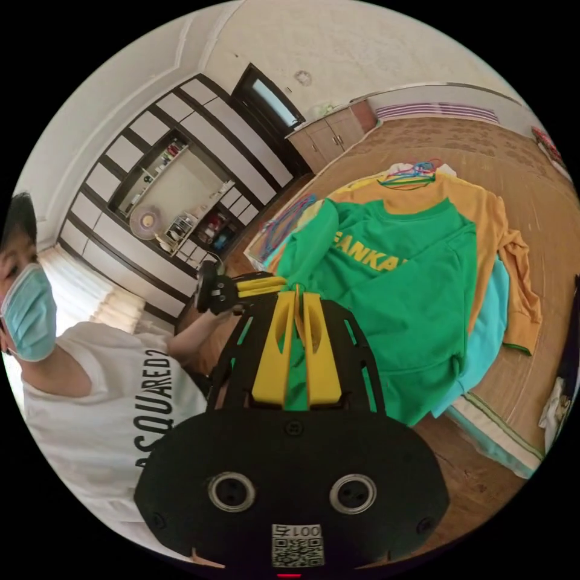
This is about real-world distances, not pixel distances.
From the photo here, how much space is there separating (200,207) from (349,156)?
272.9 cm

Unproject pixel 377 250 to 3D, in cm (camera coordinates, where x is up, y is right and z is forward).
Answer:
(10.1, 19.8, 35.6)

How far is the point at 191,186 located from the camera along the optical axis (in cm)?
233.5

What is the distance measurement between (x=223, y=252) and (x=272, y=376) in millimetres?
3086

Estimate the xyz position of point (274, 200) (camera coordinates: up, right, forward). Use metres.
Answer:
(1.733, -0.324, 2.848)

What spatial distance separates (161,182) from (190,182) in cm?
53.7

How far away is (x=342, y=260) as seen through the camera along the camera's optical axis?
39.3 centimetres

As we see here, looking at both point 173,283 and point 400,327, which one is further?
point 173,283

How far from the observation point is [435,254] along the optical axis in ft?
0.823

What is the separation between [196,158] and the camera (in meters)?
2.125

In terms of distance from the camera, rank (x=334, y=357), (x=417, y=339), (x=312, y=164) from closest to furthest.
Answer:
(x=334, y=357) → (x=417, y=339) → (x=312, y=164)

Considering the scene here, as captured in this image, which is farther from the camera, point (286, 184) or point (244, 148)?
point (286, 184)

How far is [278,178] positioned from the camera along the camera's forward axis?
268.5 cm

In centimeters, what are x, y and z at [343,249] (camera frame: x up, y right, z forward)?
(11.4, 13.1, 41.1)

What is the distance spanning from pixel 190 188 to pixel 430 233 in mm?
3433

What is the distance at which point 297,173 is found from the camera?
9.113 ft

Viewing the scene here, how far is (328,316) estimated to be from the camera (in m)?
0.094

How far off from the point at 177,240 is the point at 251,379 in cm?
277.0

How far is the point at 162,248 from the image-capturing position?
2152mm

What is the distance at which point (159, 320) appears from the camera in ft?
8.156

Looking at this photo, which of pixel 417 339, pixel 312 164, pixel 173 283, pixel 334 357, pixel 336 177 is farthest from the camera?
pixel 173 283

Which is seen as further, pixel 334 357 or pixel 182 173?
pixel 182 173

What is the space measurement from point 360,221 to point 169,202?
327.9 centimetres
